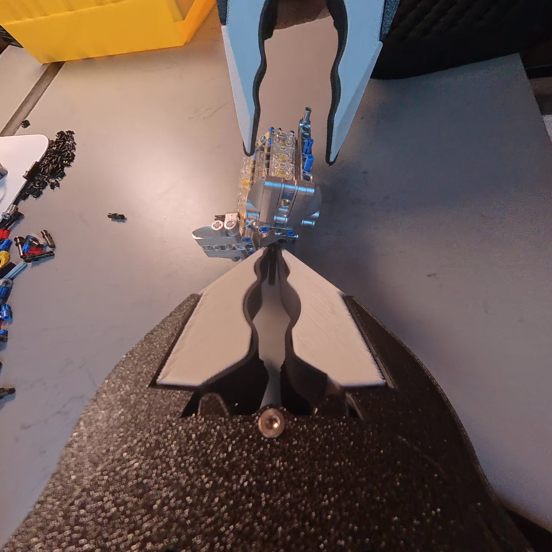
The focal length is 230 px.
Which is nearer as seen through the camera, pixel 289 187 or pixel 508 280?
pixel 289 187

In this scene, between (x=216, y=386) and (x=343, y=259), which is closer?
(x=216, y=386)

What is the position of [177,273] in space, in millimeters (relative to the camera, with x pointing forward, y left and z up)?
(190, 81, 2)

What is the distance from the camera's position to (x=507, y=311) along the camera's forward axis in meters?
0.140

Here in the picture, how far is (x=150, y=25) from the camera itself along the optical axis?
296 mm

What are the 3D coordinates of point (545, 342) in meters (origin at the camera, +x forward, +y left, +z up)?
(0.131, -0.152, -0.038)

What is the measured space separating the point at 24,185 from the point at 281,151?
0.309 meters

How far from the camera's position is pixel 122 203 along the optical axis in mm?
230

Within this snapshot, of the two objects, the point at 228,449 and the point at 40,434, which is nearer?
the point at 228,449

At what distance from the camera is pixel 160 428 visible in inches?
2.15

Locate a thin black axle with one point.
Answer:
[271,270]

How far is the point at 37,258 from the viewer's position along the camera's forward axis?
8.57 inches

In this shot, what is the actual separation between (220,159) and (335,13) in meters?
0.136

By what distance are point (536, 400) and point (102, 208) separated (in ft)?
1.170

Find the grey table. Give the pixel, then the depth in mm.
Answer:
(418, 239), 166 mm

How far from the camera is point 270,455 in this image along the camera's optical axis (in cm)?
4.7

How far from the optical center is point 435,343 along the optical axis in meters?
0.140

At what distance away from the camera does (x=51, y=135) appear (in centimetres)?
29.5

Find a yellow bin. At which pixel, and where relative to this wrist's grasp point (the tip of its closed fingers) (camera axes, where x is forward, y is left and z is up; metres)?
(104, 30), offset (0.158, 0.230, 0.315)
